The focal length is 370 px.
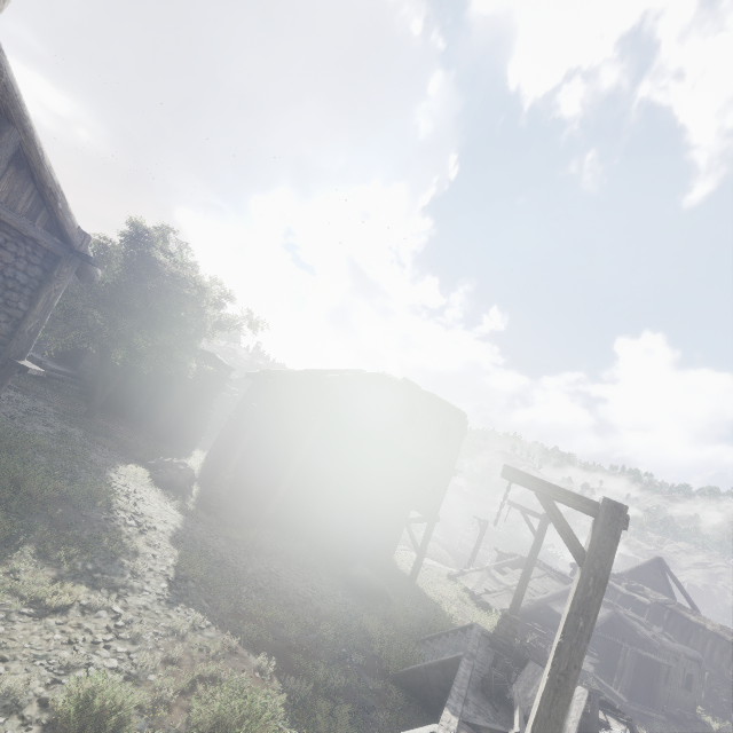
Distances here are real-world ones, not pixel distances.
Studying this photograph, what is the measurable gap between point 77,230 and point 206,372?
58.2 feet

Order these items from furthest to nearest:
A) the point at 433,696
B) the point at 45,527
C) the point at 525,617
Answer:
the point at 525,617, the point at 433,696, the point at 45,527

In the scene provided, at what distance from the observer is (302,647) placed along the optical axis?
1011 centimetres

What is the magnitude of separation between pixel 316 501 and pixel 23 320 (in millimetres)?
14417

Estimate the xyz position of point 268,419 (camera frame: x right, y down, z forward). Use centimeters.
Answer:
(-538, 293, 2014)

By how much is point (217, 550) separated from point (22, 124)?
12.9 meters

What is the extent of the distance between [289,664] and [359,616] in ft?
16.2

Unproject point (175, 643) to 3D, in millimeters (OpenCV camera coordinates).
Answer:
(-4195, 6085, 8062)

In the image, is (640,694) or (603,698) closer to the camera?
(603,698)

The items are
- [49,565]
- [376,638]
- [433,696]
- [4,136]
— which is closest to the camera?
[4,136]

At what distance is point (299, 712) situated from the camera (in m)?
7.82

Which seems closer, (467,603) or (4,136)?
(4,136)

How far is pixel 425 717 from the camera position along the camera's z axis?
953 centimetres

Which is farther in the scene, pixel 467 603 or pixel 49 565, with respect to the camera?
pixel 467 603

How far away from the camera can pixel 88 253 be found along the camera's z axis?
30.5ft

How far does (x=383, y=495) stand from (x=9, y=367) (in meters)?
16.4

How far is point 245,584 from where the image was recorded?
40.3ft

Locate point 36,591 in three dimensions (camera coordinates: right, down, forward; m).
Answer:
(-6.85, 4.67, 7.60)

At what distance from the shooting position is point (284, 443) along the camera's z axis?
20500 millimetres

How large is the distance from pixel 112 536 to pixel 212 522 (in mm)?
5048

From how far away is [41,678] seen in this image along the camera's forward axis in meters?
5.95

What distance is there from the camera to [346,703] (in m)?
8.77

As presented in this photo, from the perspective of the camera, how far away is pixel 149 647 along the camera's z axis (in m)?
7.43
